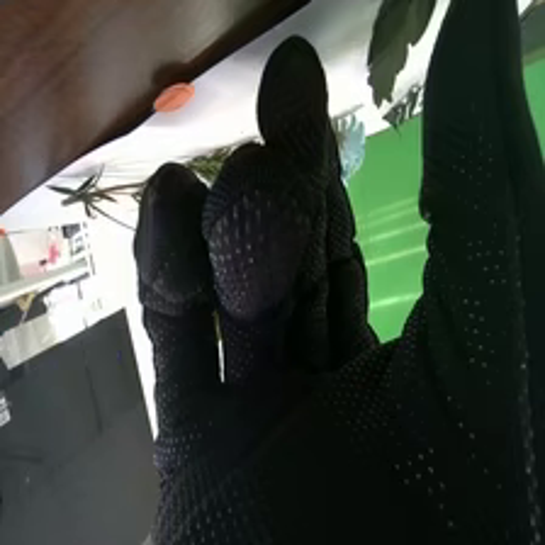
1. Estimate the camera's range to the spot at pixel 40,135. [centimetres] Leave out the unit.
10.2
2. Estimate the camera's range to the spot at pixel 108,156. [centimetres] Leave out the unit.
13.8
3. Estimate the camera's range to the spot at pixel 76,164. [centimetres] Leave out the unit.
13.1
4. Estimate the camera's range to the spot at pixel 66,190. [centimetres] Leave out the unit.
15.4
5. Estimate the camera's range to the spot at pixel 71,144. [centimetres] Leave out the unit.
11.5
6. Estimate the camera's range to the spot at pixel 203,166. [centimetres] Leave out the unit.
20.0
